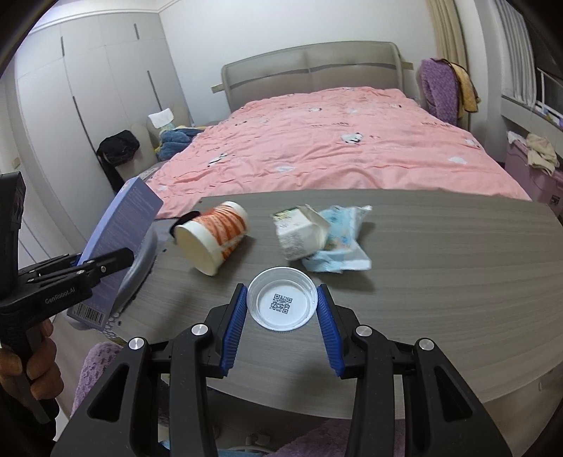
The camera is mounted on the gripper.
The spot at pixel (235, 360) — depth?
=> 0.175 metres
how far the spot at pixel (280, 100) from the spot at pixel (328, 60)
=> 0.660 metres
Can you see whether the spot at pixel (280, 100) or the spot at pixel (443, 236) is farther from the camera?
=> the spot at pixel (280, 100)
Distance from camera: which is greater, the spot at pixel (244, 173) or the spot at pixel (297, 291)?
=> the spot at pixel (244, 173)
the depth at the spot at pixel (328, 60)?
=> 1.560 metres
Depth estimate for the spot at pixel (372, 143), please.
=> 0.674 metres
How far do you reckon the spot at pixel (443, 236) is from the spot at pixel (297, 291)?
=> 0.222 metres
